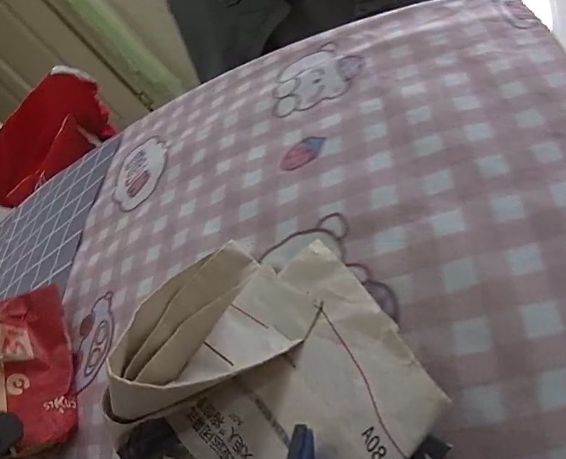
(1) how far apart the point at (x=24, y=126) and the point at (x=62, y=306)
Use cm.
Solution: 83.7
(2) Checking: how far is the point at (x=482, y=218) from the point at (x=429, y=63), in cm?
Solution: 12.3
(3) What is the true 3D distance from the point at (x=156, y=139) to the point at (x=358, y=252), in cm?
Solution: 25.9
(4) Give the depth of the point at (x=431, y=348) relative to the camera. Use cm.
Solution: 13.7
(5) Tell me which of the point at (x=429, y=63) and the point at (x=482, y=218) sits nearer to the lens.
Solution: point at (x=482, y=218)
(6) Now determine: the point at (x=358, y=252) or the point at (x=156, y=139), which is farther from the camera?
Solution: point at (x=156, y=139)
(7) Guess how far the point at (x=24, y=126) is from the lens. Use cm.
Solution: 92.3
